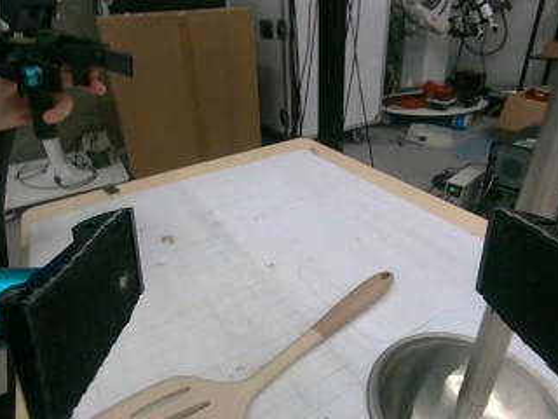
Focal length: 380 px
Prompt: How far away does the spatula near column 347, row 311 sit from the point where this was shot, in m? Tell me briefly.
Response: 0.36 m or so.

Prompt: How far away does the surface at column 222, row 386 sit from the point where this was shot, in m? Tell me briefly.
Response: 0.31 m or so.

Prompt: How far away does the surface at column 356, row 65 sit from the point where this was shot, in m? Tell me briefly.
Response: 2.27 m or so.

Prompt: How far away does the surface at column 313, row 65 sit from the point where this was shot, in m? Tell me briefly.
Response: 1.72 m or so.

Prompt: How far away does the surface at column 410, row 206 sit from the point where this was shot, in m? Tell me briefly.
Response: 0.55 m or so.

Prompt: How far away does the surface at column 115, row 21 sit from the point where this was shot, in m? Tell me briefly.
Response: 1.67 m or so.

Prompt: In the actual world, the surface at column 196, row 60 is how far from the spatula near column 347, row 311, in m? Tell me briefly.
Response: roughly 1.79 m

